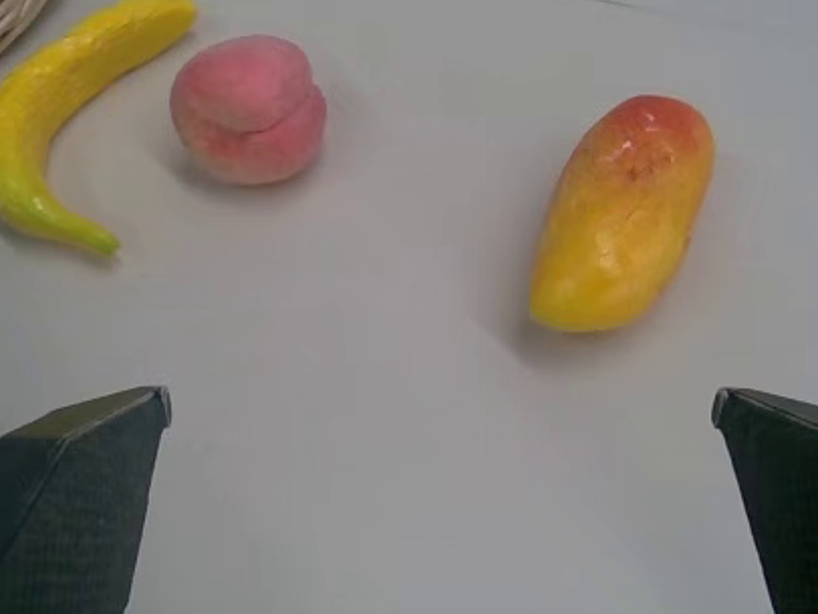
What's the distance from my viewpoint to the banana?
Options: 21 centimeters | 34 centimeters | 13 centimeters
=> 34 centimeters
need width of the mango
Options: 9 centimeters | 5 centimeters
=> 5 centimeters
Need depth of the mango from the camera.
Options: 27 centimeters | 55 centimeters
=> 27 centimeters
